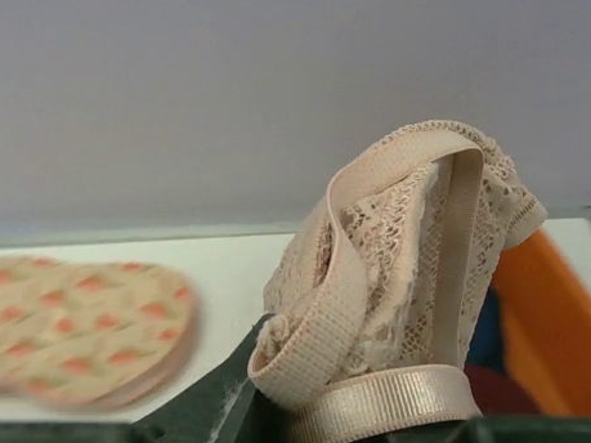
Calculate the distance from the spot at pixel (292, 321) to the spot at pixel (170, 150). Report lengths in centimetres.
About 62.0 cm
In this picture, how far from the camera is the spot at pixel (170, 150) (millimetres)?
About 683 mm
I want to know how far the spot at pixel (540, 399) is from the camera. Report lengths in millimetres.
About 575 mm
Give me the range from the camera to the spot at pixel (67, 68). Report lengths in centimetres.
About 59.8 cm
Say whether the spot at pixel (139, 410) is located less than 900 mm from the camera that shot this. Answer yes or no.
Yes
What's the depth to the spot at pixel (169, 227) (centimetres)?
About 78.1 cm
